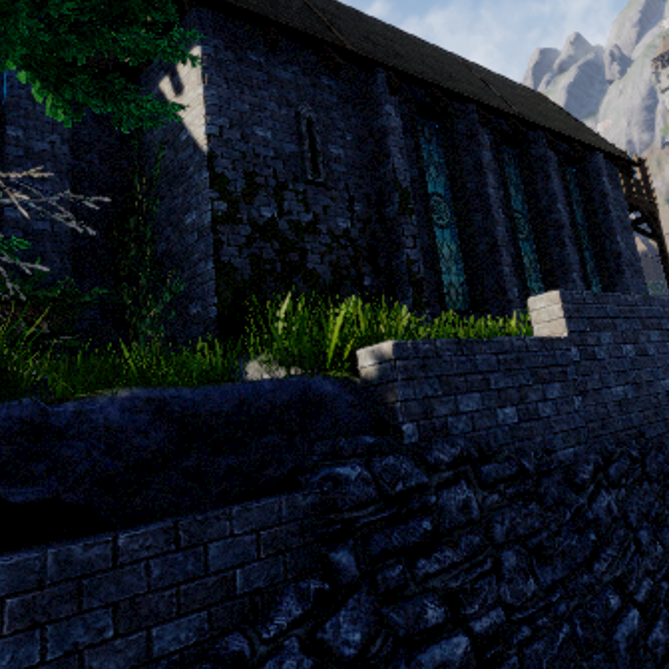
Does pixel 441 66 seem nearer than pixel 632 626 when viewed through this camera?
No

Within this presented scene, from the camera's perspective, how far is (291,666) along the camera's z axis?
14.7ft

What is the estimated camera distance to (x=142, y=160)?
12571mm

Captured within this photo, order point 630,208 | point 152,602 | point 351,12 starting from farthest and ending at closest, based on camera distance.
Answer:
1. point 630,208
2. point 351,12
3. point 152,602

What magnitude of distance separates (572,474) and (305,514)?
3566 millimetres

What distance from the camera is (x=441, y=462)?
5882 millimetres

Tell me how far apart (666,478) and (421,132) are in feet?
29.8

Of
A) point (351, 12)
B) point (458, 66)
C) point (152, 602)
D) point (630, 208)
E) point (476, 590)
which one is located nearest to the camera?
point (152, 602)

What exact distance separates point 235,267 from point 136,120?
486 centimetres

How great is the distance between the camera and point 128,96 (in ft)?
18.3

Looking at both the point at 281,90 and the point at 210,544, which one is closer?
the point at 210,544

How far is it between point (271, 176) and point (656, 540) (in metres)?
8.13

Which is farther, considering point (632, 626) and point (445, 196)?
point (445, 196)

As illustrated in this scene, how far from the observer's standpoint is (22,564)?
4.00 metres

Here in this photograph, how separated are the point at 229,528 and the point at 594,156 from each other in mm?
17561

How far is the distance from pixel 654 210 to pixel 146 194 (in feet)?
71.6

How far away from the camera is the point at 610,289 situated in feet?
57.1

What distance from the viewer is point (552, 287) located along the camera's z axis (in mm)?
15599

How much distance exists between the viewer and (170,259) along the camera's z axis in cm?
1148

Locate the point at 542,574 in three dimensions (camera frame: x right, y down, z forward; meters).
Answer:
(2.02, 2.26, 6.21)

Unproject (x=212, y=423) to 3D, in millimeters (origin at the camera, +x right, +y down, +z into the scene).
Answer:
(-877, 623, 5160)

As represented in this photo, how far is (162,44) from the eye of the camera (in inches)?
191

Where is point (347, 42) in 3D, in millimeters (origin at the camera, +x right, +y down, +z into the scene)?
(254, -6012, 12544)
